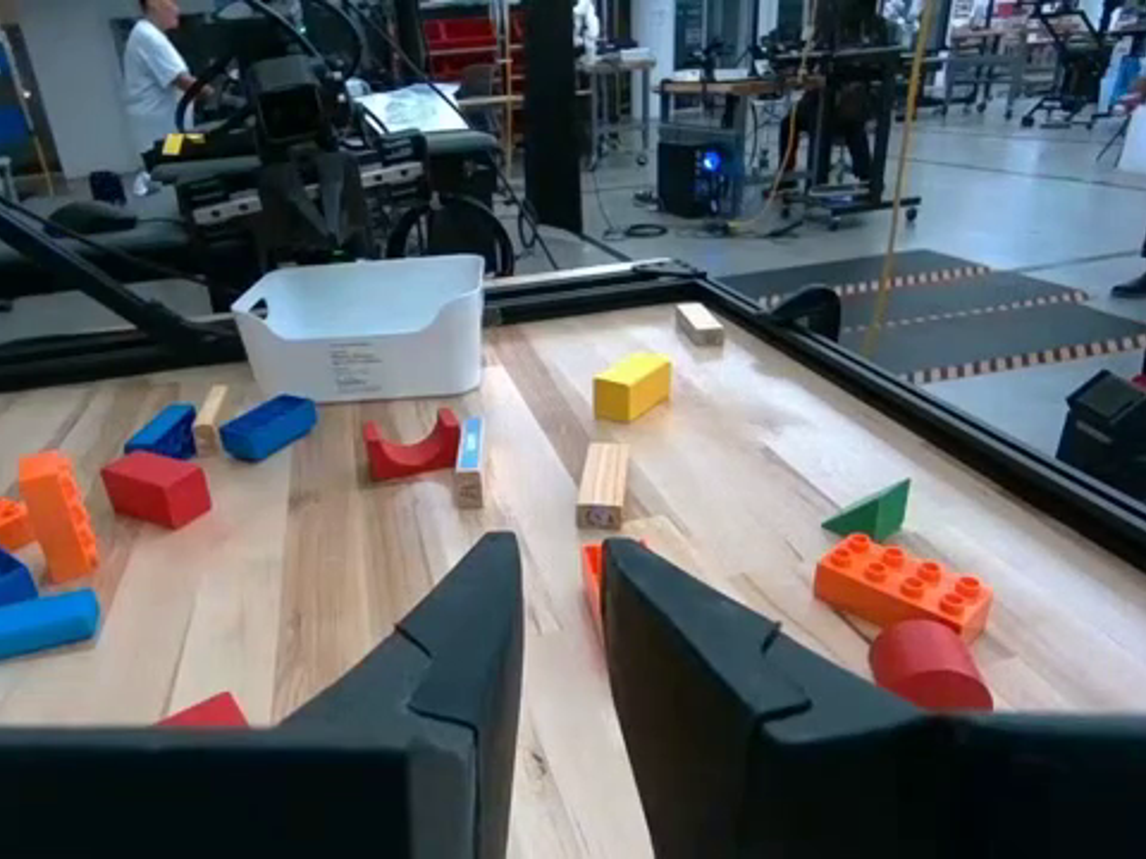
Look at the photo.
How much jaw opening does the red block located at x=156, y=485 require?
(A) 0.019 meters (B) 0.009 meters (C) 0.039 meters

C

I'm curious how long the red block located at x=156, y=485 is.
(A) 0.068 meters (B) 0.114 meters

A

